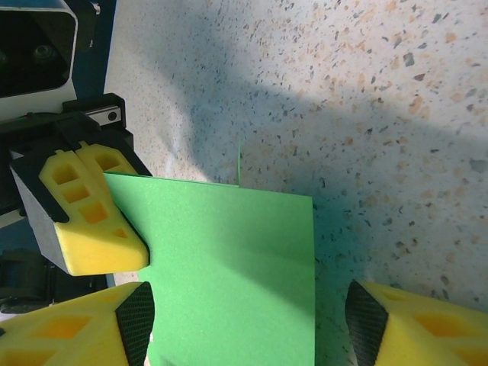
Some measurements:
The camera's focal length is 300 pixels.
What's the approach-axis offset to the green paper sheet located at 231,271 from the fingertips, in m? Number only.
0.012

